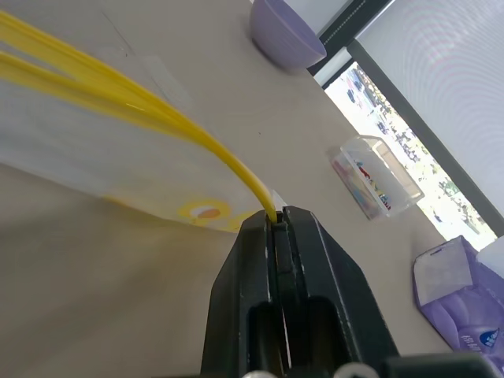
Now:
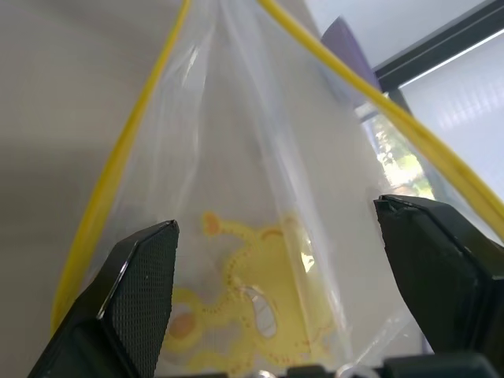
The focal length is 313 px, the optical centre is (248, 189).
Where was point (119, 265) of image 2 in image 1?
on the gripper
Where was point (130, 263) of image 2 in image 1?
on the gripper
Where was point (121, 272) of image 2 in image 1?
on the gripper
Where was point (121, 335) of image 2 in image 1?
on the gripper
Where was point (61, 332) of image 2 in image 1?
on the gripper
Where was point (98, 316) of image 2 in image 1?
on the gripper
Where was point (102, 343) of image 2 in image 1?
on the gripper
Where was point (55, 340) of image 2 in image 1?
on the gripper
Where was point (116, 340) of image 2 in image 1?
on the gripper
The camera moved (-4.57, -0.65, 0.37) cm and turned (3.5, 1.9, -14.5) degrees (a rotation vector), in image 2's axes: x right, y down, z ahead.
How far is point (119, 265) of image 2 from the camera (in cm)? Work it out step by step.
Same point in image 1: it moves with the camera, so can't triangulate
Depth by eye ≈ 6.8 cm
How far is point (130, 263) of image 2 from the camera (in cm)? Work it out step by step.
Same point in image 1: it moves with the camera, so can't triangulate
Depth by eye ≈ 7.0 cm
